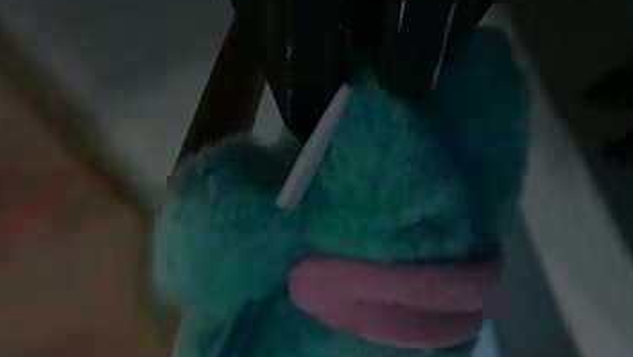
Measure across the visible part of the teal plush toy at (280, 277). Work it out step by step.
True size ≈ 5.0 cm
Edge pixels: (155, 241), (475, 333)
Size in the image = √((475 − 155)² + (333 − 241)²) = 333 px
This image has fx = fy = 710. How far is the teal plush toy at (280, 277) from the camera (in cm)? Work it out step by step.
Distance from the camera = focal length × true size / size in the image = 710 × 5.0 / 333 = 10.7 cm
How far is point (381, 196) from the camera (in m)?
0.095
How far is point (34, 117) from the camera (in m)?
0.158
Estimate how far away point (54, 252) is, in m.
0.194
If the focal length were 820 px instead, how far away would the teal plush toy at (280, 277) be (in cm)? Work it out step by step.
Distance from the camera = focal length × true size / size in the image = 820 × 5.0 / 333 = 12.3 cm
